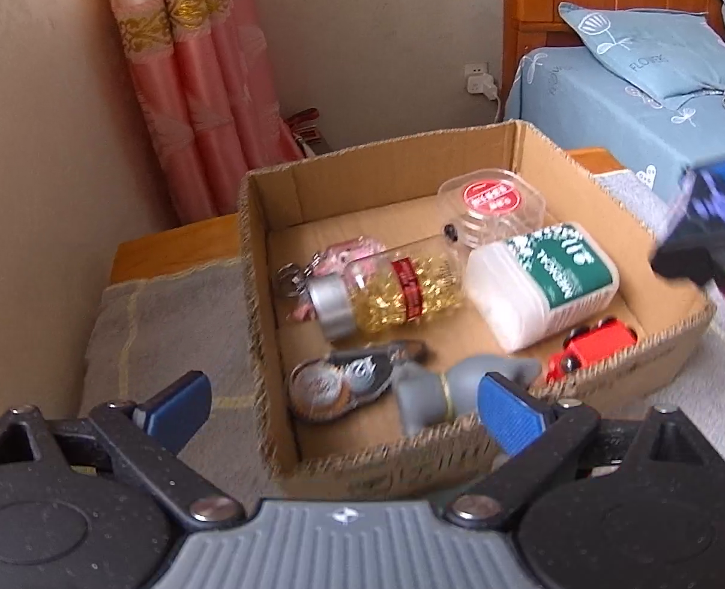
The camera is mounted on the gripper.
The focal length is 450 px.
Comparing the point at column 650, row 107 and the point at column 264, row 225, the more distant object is the point at column 650, row 107.
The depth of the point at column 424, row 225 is 35.3 centimeters.
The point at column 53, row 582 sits 3.8 centimeters from the camera.
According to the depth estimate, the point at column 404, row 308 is 26.0 centimeters from the camera.
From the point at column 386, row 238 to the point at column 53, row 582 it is 32.4 centimeters.
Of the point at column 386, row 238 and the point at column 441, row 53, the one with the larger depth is the point at column 441, row 53.
